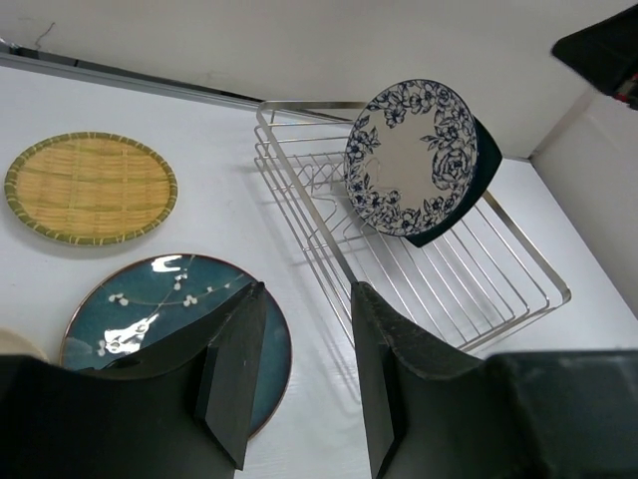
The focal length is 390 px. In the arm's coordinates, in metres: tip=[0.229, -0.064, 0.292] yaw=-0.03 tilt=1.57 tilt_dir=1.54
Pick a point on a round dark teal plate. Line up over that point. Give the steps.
Round dark teal plate: at (131, 310)
Where the gripper would land: (209, 447)
Offset right in the picture ≈ -0.103 m
Offset up in the picture ≈ 0.117 m
Picture right, in the arm's axes = (cos(yaw), sin(yaw)) = (cos(-0.03), sin(-0.03)) = (1.000, -0.030)
Picture up, in the arm's axes = (-sin(yaw), cos(yaw)) = (0.030, 1.000)
Move = offset right * picture right + offset up * picture up = -0.103 * (1.000, -0.030) + 0.117 * (0.030, 1.000) = (-0.099, 0.120) m
Target = tip + move = (0.229, -0.064) + (-0.099, 0.120) = (0.130, 0.056) m
Distance to move = sqrt((-0.099)^2 + 0.120^2) = 0.156 m
Lined up before the move (within 0.02 m)? 0.156 >= 0.02, so no
